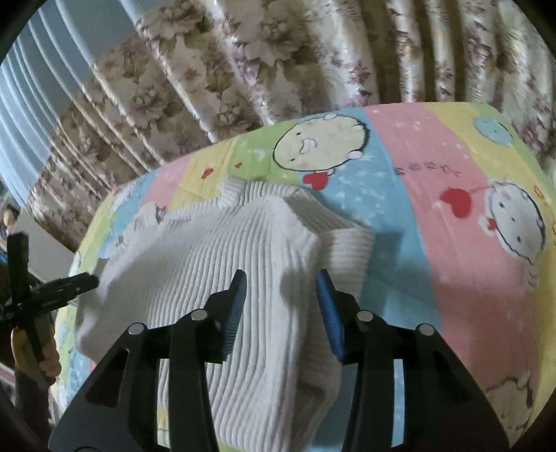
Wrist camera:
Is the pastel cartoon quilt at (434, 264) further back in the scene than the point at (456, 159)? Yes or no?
No.

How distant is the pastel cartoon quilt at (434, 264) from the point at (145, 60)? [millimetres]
811 millimetres.

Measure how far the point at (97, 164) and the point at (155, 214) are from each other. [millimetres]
663 millimetres.

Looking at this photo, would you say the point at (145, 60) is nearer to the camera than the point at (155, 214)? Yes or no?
No.

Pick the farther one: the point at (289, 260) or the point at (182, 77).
The point at (182, 77).

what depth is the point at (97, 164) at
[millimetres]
626 millimetres.

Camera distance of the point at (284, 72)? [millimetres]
419 millimetres.

